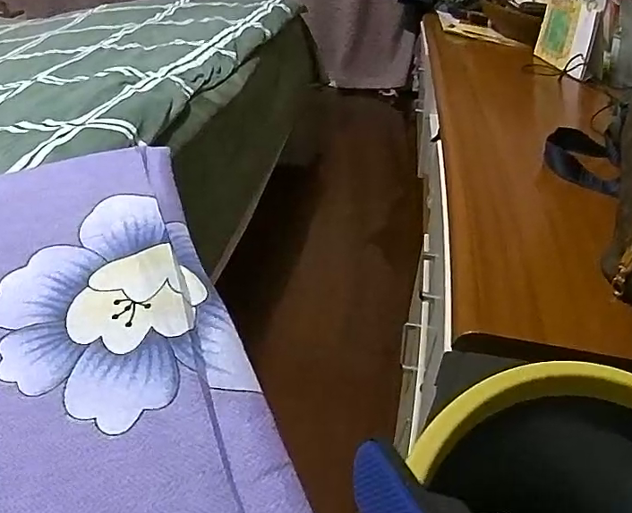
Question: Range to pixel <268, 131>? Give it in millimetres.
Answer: 1447

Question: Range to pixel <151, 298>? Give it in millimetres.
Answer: 229

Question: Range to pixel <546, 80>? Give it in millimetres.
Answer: 1203

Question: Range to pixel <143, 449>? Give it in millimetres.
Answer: 174

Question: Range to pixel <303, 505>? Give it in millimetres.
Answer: 162

